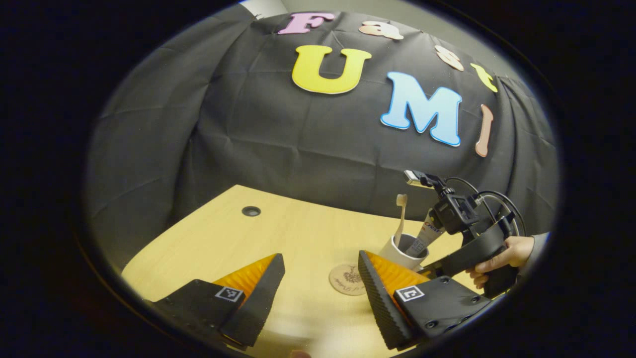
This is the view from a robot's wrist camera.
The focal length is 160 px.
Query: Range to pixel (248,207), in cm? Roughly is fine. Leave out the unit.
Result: 52
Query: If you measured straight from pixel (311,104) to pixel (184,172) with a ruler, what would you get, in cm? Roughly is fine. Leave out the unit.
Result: 91
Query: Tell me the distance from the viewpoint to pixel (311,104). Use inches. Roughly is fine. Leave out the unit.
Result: 25
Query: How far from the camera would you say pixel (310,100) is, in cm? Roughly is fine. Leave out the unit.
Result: 63
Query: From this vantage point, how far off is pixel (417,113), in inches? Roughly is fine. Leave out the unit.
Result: 23
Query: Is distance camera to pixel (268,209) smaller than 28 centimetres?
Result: No.
